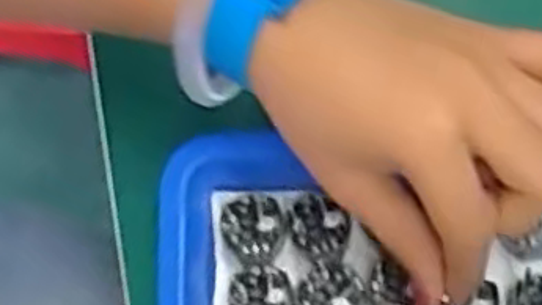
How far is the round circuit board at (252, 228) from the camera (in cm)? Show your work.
Endpoints: (252, 192), (252, 264)
Real size ≈ 2.9 cm
Apparent size = 264 − 192 = 72 px
Focal length ≈ 980 px
Depth = focal length × real size / apparent size = 980 × 2.9 / 72 = 39.5 cm
